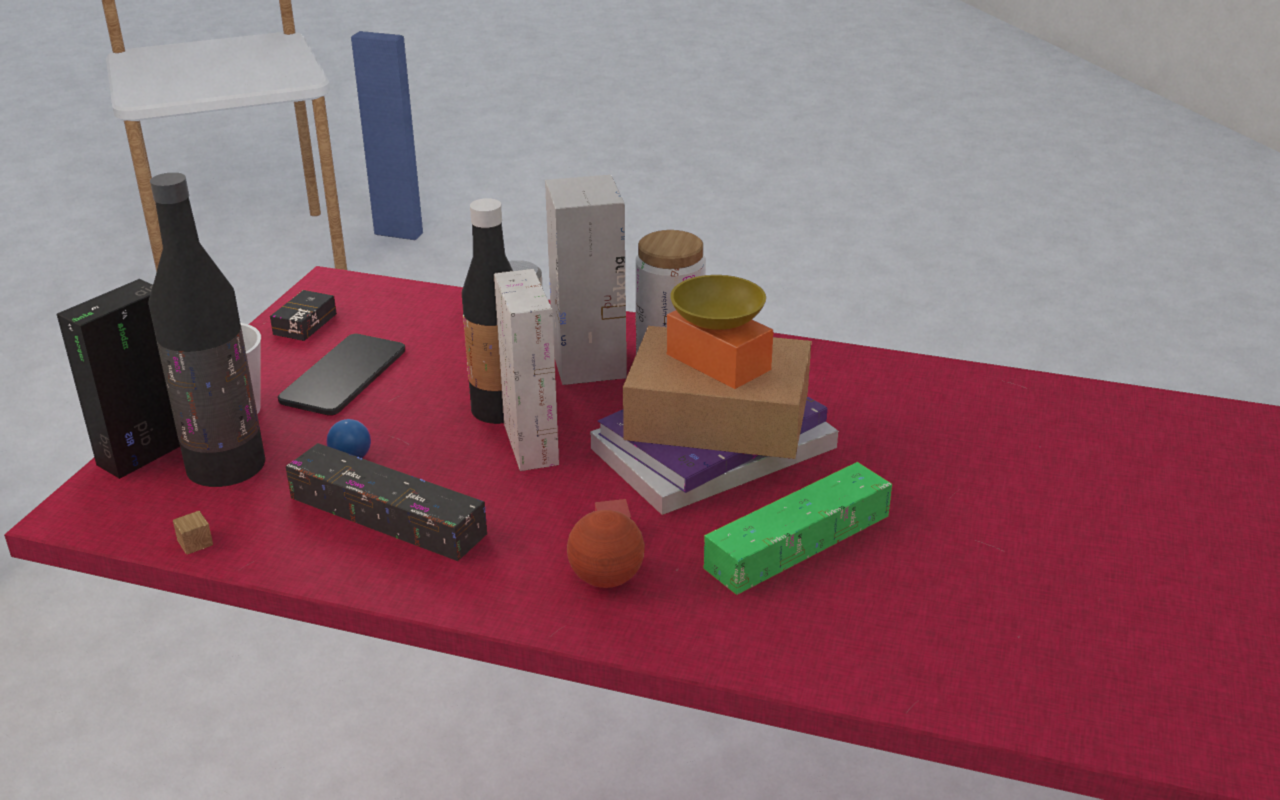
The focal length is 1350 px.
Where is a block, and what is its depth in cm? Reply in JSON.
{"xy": [193, 532], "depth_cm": 120.0}
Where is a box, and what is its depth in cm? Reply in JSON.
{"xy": [303, 315], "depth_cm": 153.5}
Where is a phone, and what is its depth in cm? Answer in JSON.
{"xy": [341, 374], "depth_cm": 145.7}
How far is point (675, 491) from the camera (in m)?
1.249
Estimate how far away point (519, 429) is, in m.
1.289
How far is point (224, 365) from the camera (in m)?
1.236
